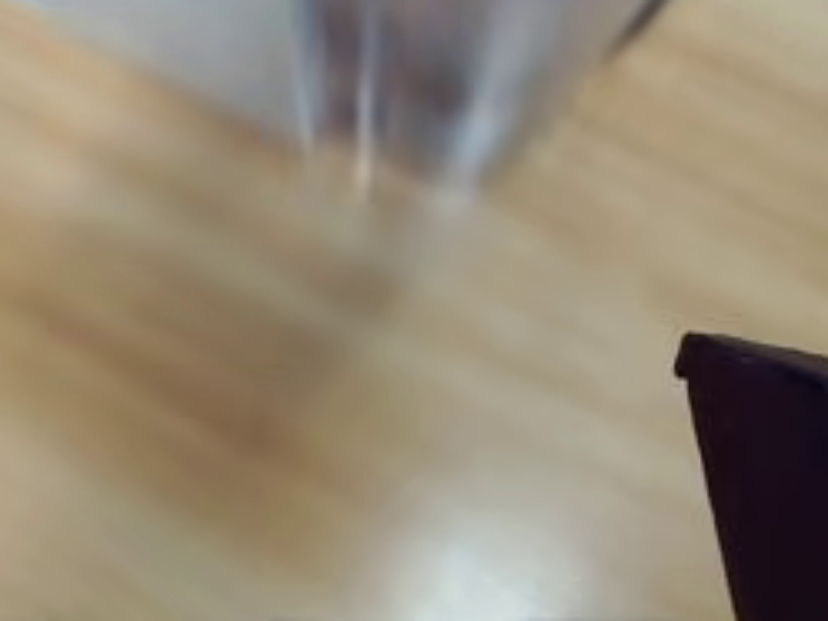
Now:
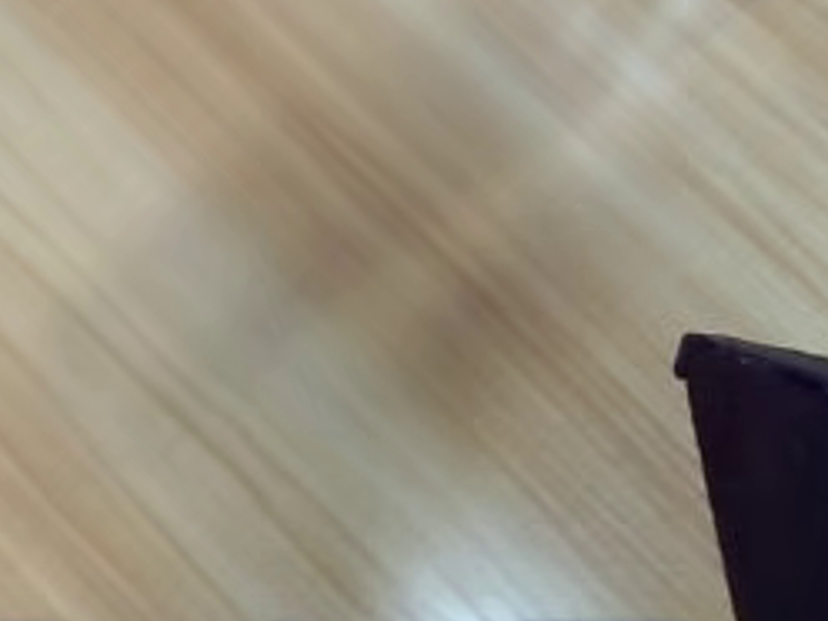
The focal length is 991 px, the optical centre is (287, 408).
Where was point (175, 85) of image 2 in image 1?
[38, 380]
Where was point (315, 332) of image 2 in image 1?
[214, 556]
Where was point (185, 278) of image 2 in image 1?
[95, 540]
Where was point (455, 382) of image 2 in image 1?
[340, 565]
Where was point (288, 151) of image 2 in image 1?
[149, 411]
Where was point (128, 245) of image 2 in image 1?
[40, 525]
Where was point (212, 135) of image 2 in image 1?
[81, 414]
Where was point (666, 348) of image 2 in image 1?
[501, 491]
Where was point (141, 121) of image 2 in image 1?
[20, 418]
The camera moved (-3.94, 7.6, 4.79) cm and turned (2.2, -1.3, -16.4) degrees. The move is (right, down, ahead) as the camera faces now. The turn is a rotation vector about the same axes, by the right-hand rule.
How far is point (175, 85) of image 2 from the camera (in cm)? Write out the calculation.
Same point in image 1: (38, 380)
Lens distortion: small
Corrected for the turn = (38, 380) rotated by (-2.2, 1.3, 16.4) degrees = (74, 352)
Disparity in y = 352 - 85 = 267 px
Pixels from centre = 352 - 408 = -56 px
Depth = (focal length * move down - pixels from centre * move ahead) / disparity = (991 * 7.6 - (-56) * 4.79) / 267 = (7531.6 - (-268.24)) / 267 = 7799.84 / 267 = 29.2 cm
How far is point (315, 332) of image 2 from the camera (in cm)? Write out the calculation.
Same point in image 1: (214, 556)
Lens distortion: small
Corrected for the turn = (214, 556) rotated by (-2.2, 1.3, 16.4) degrees = (192, 571)
Disparity in y = 571 - 332 = 239 px
Pixels from centre = 571 - 408 = 163 px
Depth = (focal length * move down - pixels from centre * move ahead) / disparity = (991 * 7.6 - 163 * 4.79) / 239 = (7531.6 - 780.77) / 239 = 6750.83 / 239 = 28.2 cm
